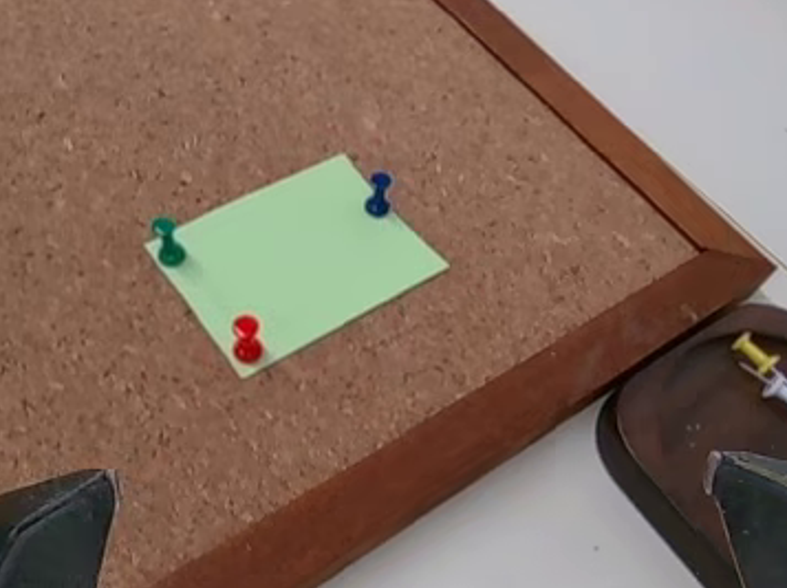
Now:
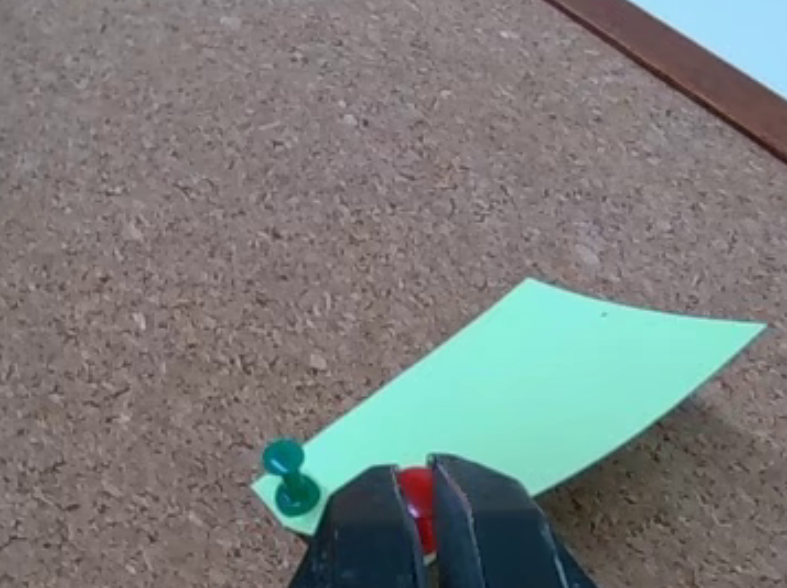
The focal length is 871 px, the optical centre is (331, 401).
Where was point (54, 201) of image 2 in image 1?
[1, 57]
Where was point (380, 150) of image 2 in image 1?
[236, 40]
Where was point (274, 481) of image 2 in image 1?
[158, 243]
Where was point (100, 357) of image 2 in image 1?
[41, 165]
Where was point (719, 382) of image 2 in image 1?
[439, 208]
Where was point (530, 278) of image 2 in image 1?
[329, 135]
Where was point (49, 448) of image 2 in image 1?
[11, 218]
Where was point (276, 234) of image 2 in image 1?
[161, 93]
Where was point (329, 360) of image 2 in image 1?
[194, 176]
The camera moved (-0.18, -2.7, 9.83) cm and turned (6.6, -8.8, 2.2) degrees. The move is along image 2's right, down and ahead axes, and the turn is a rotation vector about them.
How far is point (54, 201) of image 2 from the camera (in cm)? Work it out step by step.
In image 1: (1, 57)
Lens distortion: small
With the camera's turn undone = (1, 57) rotated by (-6.6, 8.8, -2.2) degrees = (146, 190)
Parallax in x = 146 − 54 = 92 px
Pixels from centre = 146 − 331 = -185 px
Depth = (focal length × move right − pixels from centre × move ahead) / parallax = (871 × (-0.18) − (-185) × 9.83) / 92 = (-156.78 − (-1818.55)) / 92 = 1661.77 / 92 = 18.1 cm
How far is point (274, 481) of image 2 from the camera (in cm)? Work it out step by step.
In image 1: (158, 243)
Lens distortion: small
With the camera's turn undone = (158, 243) rotated by (-6.6, 8.8, -2.2) degrees = (292, 351)
Parallax in y = 351 − 481 = -130 px
Pixels from centre = 351 − 401 = -50 px
Depth = (focal length × move down − pixels from centre × move ahead) / parallax = (871 × (-2.7) − (-50) × 9.83) / (-130) = (-2351.7 − (-491.5)) / (-130) = -1860.2 / (-130) = 14.3 cm
